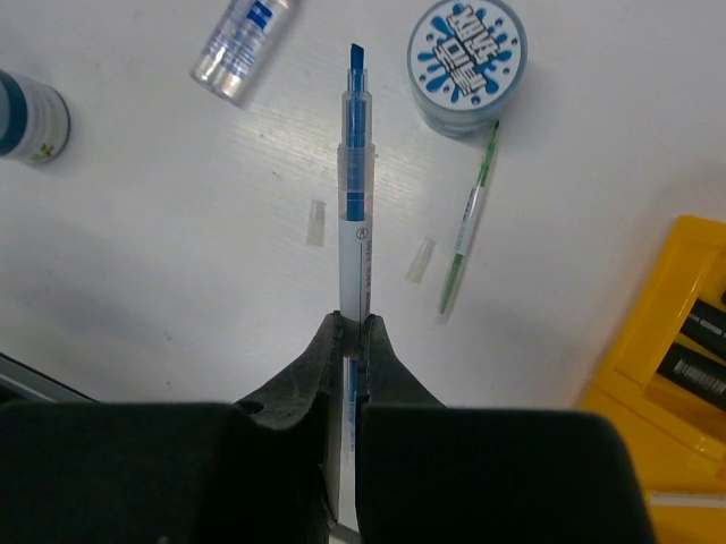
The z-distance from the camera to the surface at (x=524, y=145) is 302 mm.
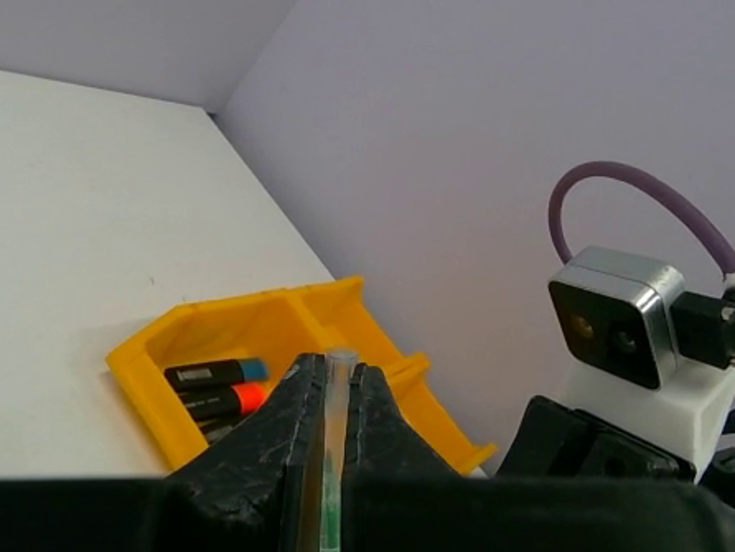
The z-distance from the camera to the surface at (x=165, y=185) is 748 mm.
